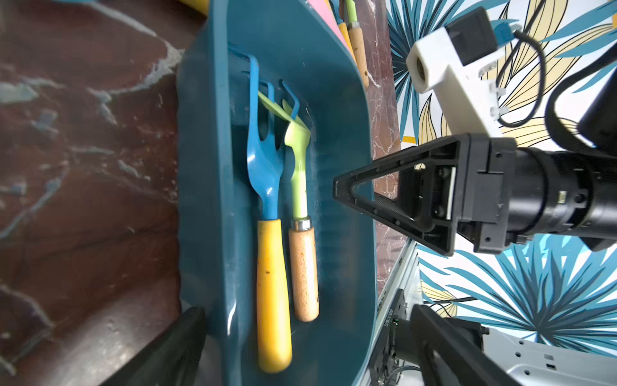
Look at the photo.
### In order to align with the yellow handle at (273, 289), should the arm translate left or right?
Left

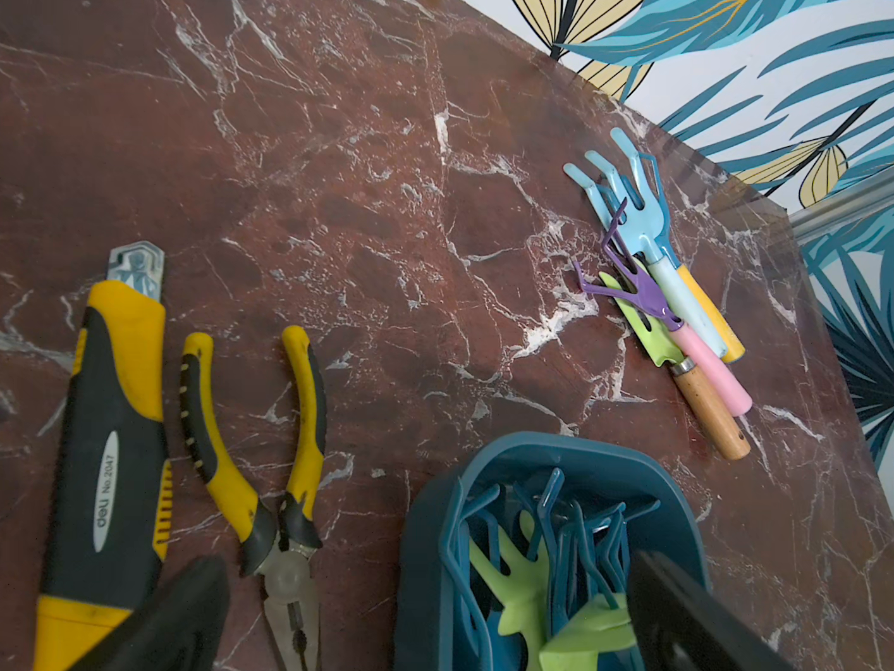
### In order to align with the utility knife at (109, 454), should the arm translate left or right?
Left

